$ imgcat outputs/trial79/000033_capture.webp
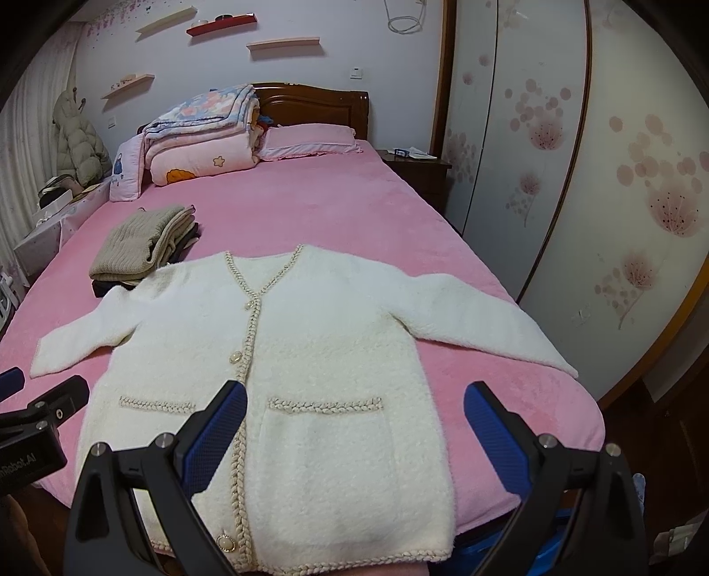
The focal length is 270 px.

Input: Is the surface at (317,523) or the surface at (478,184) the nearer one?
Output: the surface at (317,523)
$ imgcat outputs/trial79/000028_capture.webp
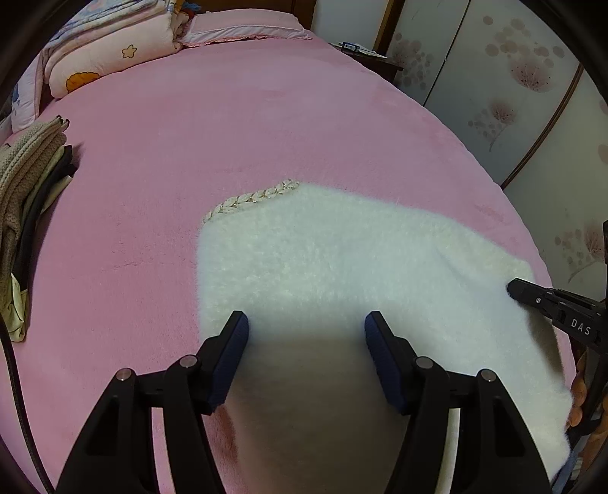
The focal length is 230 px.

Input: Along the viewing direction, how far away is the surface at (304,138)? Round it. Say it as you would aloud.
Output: twenty-seven centimetres
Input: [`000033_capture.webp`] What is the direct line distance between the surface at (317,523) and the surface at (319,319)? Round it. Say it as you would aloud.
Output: thirty-one centimetres
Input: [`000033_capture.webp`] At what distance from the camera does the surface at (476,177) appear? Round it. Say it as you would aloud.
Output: one hundred fifty centimetres
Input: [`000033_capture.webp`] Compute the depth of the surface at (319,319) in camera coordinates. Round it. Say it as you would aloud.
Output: forty-four centimetres
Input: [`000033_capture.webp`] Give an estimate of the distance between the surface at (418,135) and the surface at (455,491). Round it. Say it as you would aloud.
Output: two hundred twenty-nine centimetres
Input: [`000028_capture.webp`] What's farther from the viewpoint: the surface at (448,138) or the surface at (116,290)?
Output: the surface at (448,138)
